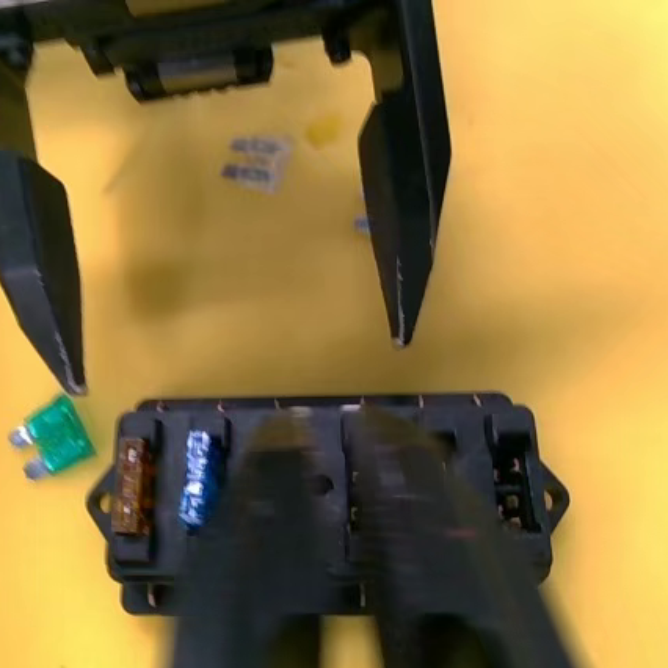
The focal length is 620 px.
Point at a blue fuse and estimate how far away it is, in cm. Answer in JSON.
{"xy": [203, 477], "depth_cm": 12.8}
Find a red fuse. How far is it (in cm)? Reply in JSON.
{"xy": [134, 494], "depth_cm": 12.9}
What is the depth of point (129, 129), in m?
0.193
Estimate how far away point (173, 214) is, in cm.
18.3
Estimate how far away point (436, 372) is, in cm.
16.0
